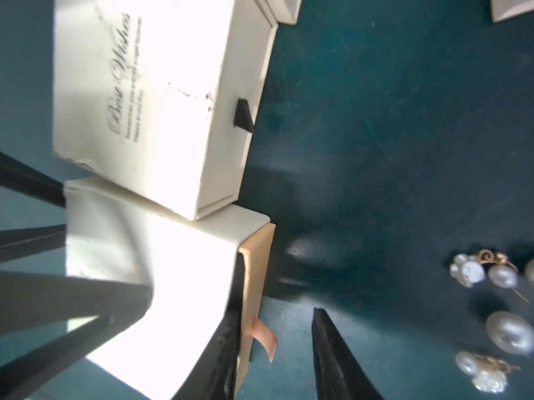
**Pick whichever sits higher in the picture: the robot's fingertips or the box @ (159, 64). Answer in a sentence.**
In the picture, the box @ (159, 64) appears higher than the robot's fingertips.

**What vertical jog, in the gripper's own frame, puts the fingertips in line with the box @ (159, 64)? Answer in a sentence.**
For the arm to point straight at the box @ (159, 64), its up/down shift in the gripper's own frame is 92 mm up.

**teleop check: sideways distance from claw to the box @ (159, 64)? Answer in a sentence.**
Measured sideways from the fingers, the position of the box @ (159, 64) is 39 mm left.

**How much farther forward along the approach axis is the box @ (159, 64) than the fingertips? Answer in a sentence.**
The along-axis distance from the fingertips to the box @ (159, 64) works out to 29 mm.

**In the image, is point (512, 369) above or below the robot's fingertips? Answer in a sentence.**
In the image, point (512, 369) is below the robot's fingertips.

